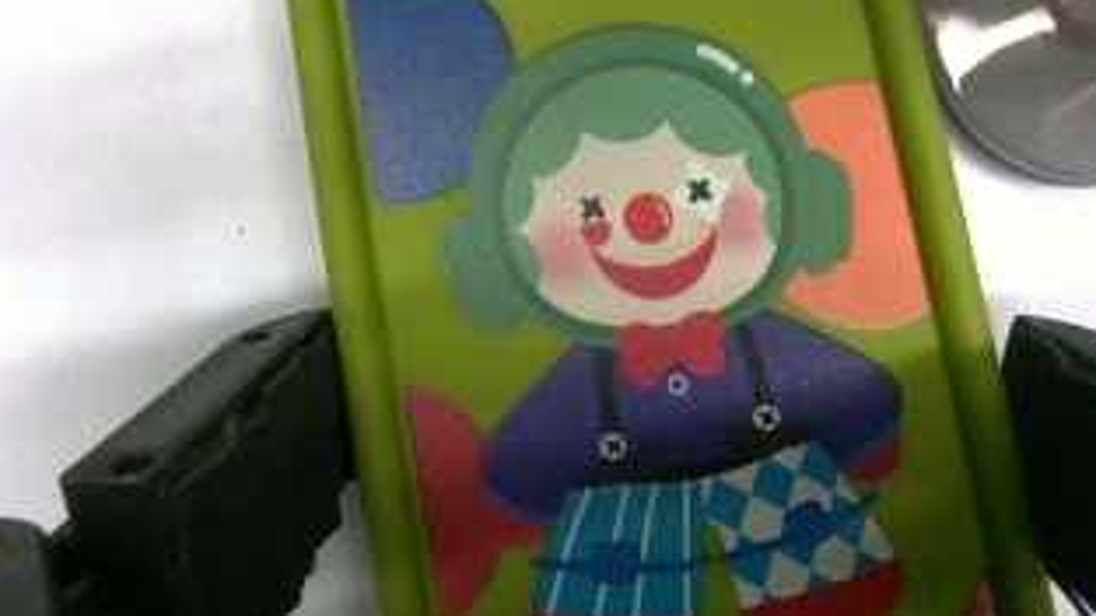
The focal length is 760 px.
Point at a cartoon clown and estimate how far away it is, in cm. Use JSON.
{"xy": [656, 208], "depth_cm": 9.1}
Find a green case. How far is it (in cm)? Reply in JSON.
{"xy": [698, 537], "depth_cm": 8.8}
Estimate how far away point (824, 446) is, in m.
0.089
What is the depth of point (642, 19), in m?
0.093
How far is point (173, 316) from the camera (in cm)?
10.1
